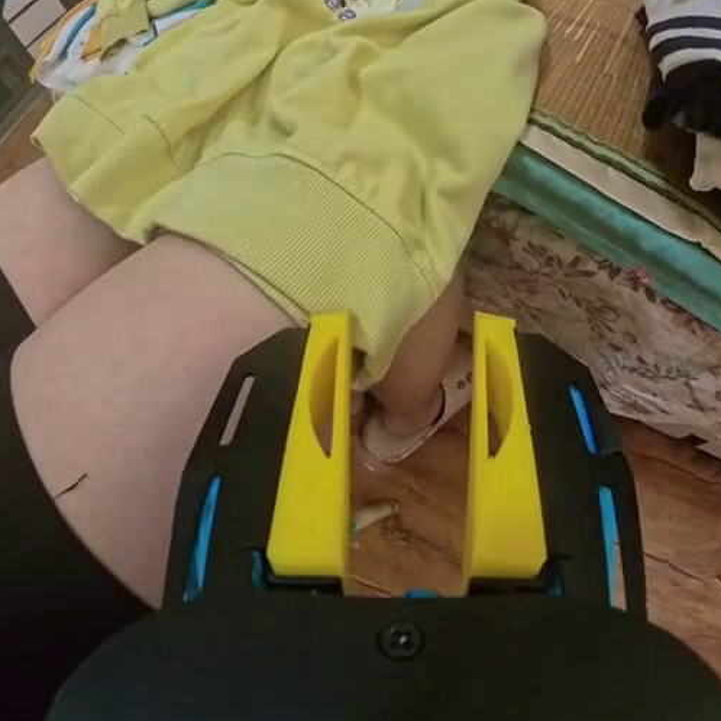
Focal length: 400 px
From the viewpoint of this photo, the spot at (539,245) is 33.0 centimetres away.
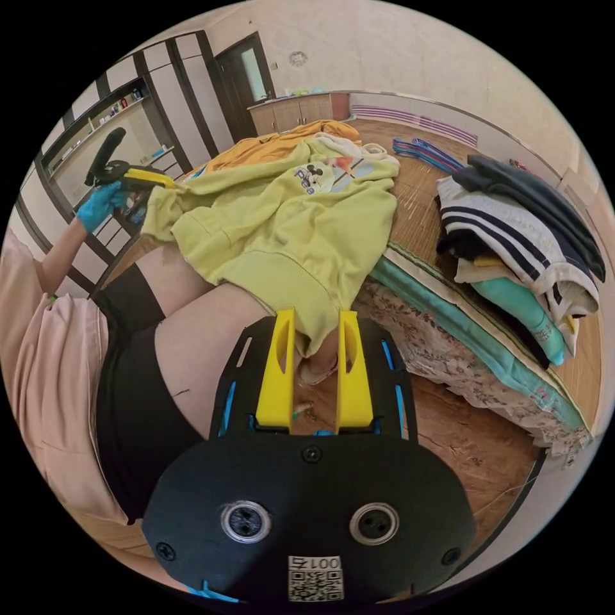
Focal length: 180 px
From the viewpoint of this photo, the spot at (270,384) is 7.1 centimetres away.
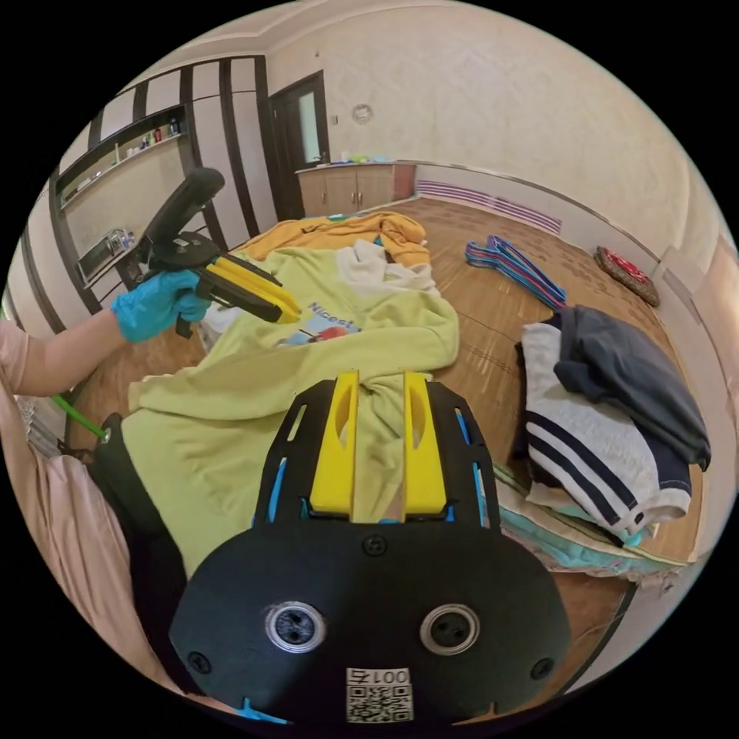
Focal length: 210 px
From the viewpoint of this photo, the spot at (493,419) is 32.5 centimetres away.
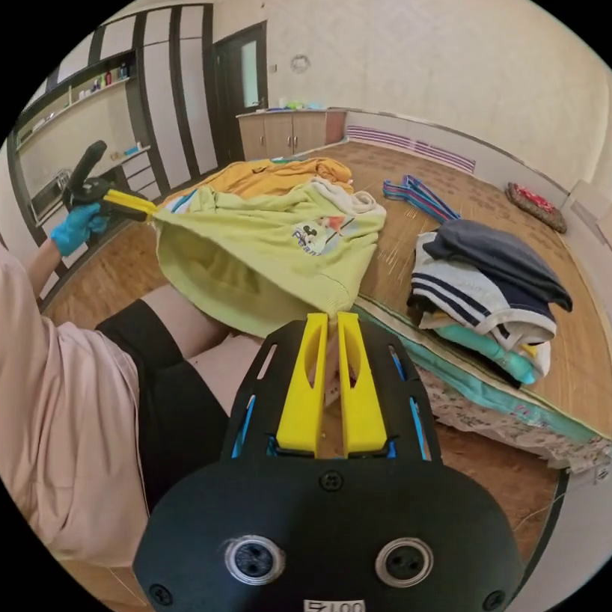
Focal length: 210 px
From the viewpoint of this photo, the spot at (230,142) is 271.6 centimetres away.
